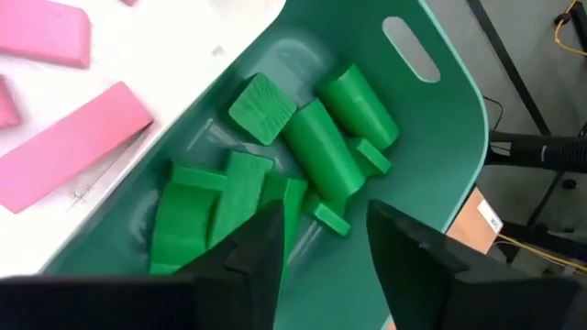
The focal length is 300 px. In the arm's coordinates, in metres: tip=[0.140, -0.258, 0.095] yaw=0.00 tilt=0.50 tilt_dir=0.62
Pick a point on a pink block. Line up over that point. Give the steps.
Pink block: pixel (53, 156)
Where the gripper would land: (256, 187)
Error right in the image ≈ -0.103 m
Error up in the image ≈ 0.020 m
Image right, in the arm's axes = (cos(yaw), sin(yaw)) = (cos(0.00), sin(0.00)) = (1.000, 0.000)
Image up, in the arm's axes = (-sin(yaw), cos(yaw)) = (0.000, 1.000)
Move = error right × image right + error up × image up = -0.103 × (1.000, 0.000) + 0.020 × (0.000, 1.000) = (-0.103, 0.020) m
New position = tip + move = (0.140, -0.258) + (-0.103, 0.020) = (0.037, -0.238) m
Length of the move = √((-0.103)² + 0.020²) = 0.105 m
Lined up before the move (within 0.02 m)? 0.105 ≥ 0.02, so no
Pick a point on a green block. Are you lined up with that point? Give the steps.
Green block: pixel (261, 110)
Where the gripper would land: (256, 187)
Error right in the image ≈ 0.000 m
Error up in the image ≈ 0.046 m
Image right, in the arm's axes = (cos(yaw), sin(yaw)) = (cos(0.00), sin(0.00)) = (1.000, 0.000)
Image up, in the arm's axes = (-sin(yaw), cos(yaw)) = (0.000, 1.000)
Move = error right × image right + error up × image up = 0.000 × (1.000, 0.000) + 0.046 × (0.000, 1.000) = (0.000, 0.046) m
New position = tip + move = (0.140, -0.258) + (0.000, 0.046) = (0.140, -0.212) m
Length of the move = √(0.000² + 0.046²) = 0.046 m
Lined up (within 0.02 m)? 0.046 ≥ 0.02, so no
